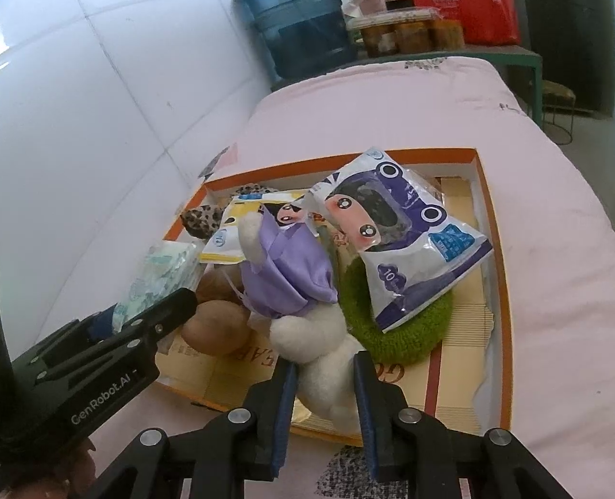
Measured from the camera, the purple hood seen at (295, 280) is 4.2 in away.
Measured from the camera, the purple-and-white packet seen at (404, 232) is 6.2 in away.
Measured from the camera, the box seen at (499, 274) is 5.6 in away.
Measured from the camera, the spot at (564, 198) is 7.4 in away.
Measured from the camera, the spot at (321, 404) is 4.2 in away.
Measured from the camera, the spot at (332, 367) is 4.3 in away.
